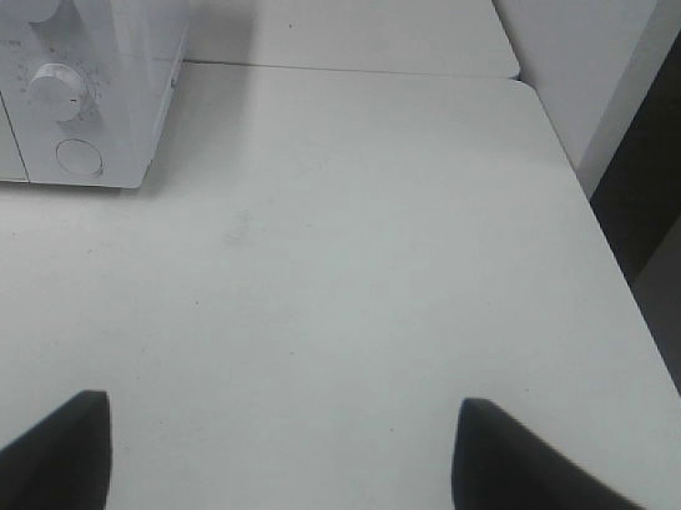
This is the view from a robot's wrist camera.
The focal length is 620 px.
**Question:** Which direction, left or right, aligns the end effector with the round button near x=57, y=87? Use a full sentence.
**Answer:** Relative to the gripper, the round button near x=57, y=87 is on the left.

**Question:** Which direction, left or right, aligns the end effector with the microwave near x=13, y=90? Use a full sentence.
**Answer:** Relative to the gripper, the microwave near x=13, y=90 is on the left.

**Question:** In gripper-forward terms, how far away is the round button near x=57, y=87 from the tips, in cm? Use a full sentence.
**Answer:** Along where the gripper points, the separation between its tips and the round button near x=57, y=87 is 36.1 cm.

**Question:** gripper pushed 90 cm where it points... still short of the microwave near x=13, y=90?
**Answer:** Nope

